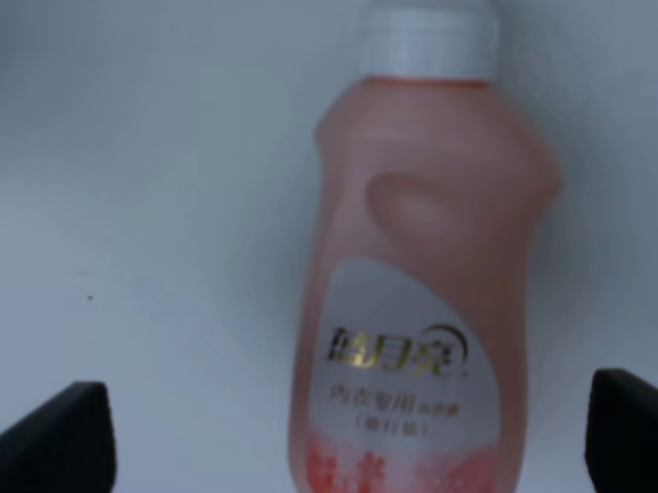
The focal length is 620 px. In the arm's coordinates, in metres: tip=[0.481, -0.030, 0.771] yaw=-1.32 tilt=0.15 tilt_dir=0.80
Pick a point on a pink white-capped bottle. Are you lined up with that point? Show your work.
Pink white-capped bottle: pixel (421, 278)
Spot straight below the gripper: (354, 369)
Error right in the picture ≈ 0.014 m
Error up in the picture ≈ 0.021 m
Picture right, in the arm's axes = (cos(yaw), sin(yaw)) = (cos(-1.32), sin(-1.32)) = (0.248, -0.969)
Picture up, in the arm's axes = (-sin(yaw), cos(yaw)) = (0.969, 0.248)
Move = error right × picture right + error up × picture up = 0.014 × (0.248, -0.969) + 0.021 × (0.969, 0.248) = (0.024, -0.008) m
Target = tip + move = (0.481, -0.030) + (0.024, -0.008) = (0.505, -0.038) m
Distance to move = √(0.024² + (-0.008)²) = 0.025 m
Lined up (within 0.02 m)? 0.025 ≥ 0.02, so no
